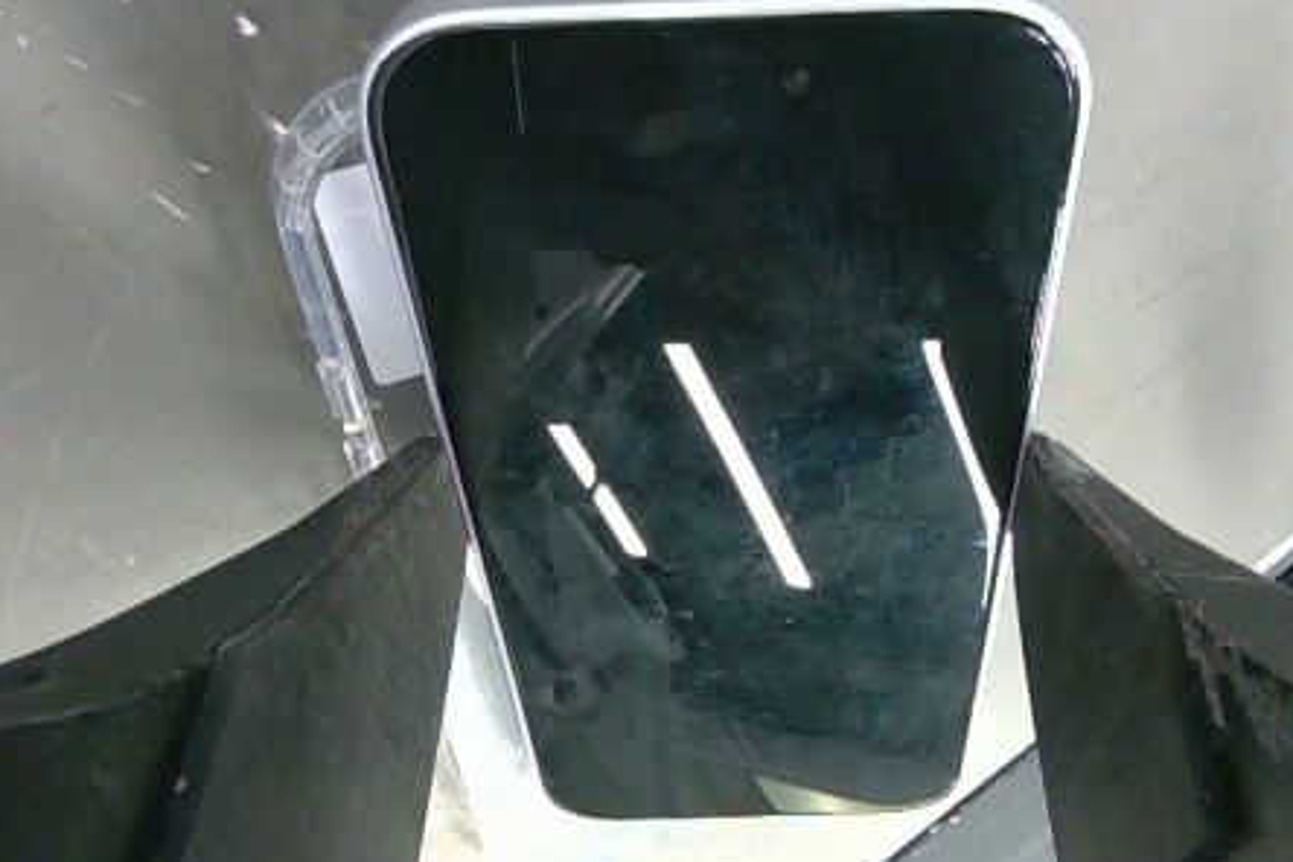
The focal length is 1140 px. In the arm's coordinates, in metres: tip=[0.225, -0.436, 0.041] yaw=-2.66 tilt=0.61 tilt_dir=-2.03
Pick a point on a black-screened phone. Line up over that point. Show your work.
Black-screened phone: at (732, 409)
Spot straight below the gripper: (738, 468)
Error right in the image ≈ -0.005 m
Error up in the image ≈ 0.018 m
Image right, in the arm's axes = (cos(yaw), sin(yaw)) = (cos(-2.66), sin(-2.66)) = (-0.886, -0.463)
Image up, in the arm's axes = (-sin(yaw), cos(yaw)) = (0.463, -0.886)
Move = error right · image right + error up · image up = -0.005 · (-0.886, -0.463) + 0.018 · (0.463, -0.886) = (0.013, -0.014) m
Goal = tip + move = (0.225, -0.436) + (0.013, -0.014) = (0.238, -0.450) m
Length of the move = √(0.013² + (-0.014)²) = 0.019 m
Lined up already (within 0.02 m)? 0.019 < 0.02, so yes
